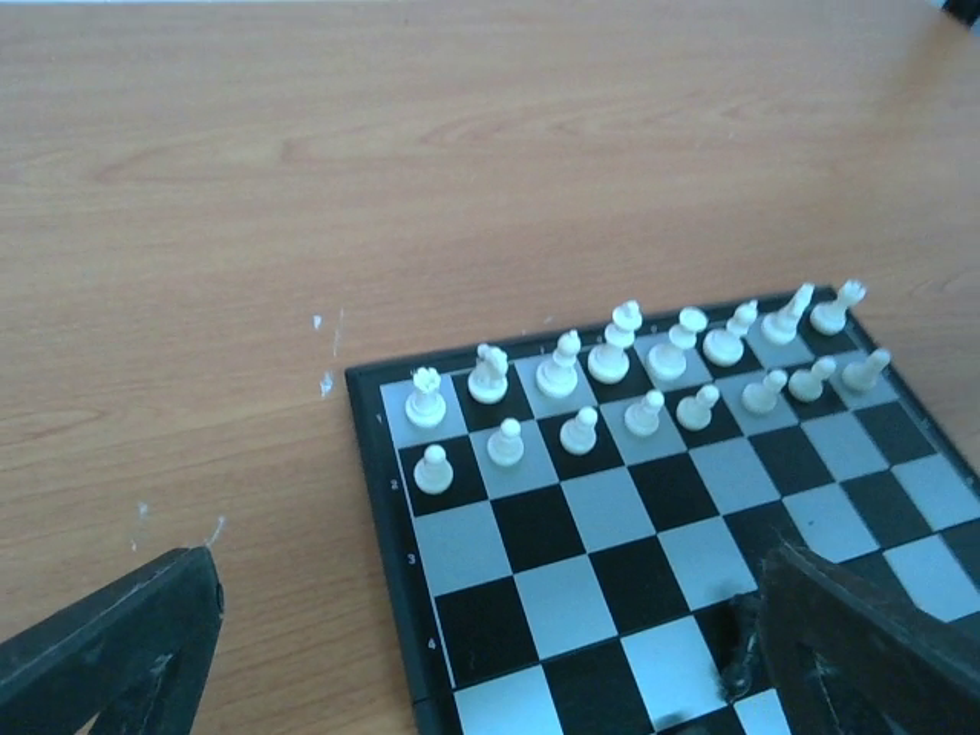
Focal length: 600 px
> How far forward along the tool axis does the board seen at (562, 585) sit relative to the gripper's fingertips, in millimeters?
102 mm
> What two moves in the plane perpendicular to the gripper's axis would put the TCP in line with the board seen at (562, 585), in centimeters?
2.9 cm to the right; 10.1 cm down
